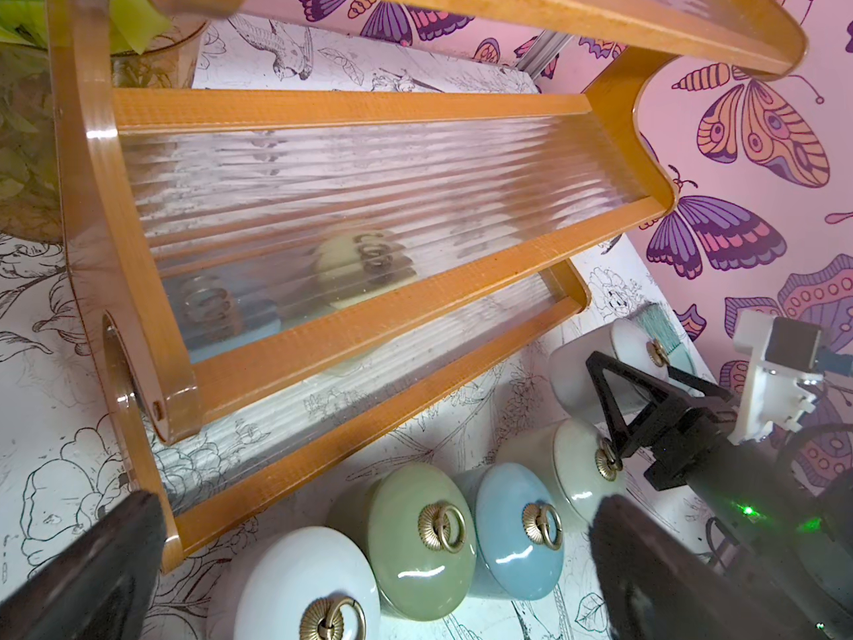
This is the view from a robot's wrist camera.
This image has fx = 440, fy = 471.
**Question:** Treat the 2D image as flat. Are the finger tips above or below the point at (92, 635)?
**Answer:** above

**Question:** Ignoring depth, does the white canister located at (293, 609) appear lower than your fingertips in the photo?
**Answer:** yes

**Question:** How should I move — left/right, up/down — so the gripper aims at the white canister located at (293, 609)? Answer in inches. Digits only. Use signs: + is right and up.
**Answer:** -1.6, -5.5

